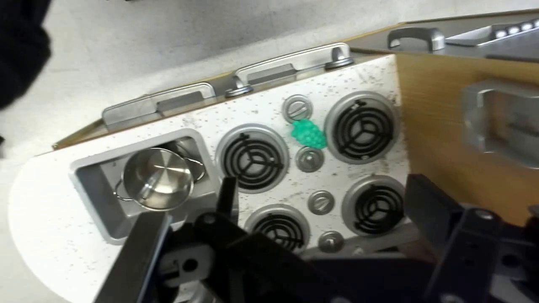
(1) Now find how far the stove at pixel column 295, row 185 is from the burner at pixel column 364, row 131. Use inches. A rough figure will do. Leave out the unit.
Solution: 6
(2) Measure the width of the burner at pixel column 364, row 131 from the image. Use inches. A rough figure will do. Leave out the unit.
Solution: 5
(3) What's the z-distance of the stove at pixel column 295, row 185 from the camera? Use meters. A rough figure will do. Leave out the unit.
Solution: 0.58
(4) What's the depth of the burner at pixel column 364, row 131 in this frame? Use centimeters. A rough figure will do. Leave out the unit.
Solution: 53
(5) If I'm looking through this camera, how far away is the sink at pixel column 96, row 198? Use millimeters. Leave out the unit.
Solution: 567
